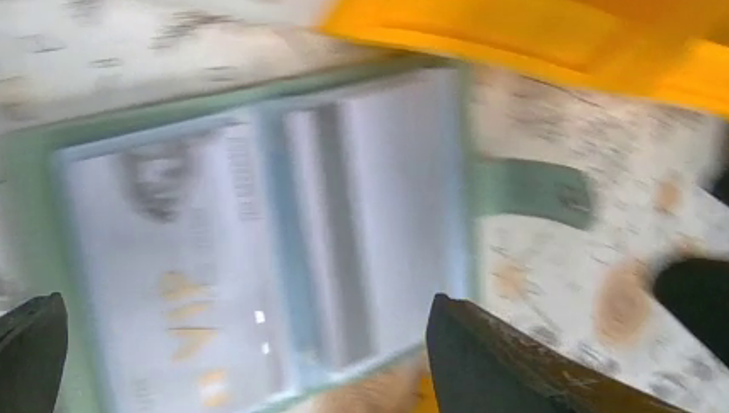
From where the picture was taken, the point at (73, 203) is about 18.5 centimeters away.
The z-distance from the camera to the point at (653, 344) is 36.5 centimeters.
Of the pair the point at (293, 82) and the point at (24, 182), the one farther out is the point at (293, 82).
The distance of the point at (73, 203) from the point at (39, 191) is about 0.9 centimeters.
The camera sees the point at (39, 191) at a depth of 18.1 centimeters.
Between the point at (612, 33) and the point at (211, 356), the more distant from the lens is the point at (612, 33).
